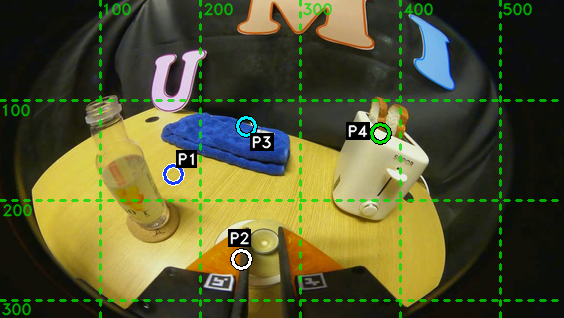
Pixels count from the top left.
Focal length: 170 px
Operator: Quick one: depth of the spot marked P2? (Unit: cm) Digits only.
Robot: 8.6
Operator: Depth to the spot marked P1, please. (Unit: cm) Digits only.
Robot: 28.6
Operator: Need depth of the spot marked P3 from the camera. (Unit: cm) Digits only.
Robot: 46.9
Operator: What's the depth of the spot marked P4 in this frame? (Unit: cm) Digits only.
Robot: 21.8
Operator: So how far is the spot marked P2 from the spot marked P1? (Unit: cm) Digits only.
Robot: 28.3
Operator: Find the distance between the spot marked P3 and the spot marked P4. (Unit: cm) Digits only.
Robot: 36.0
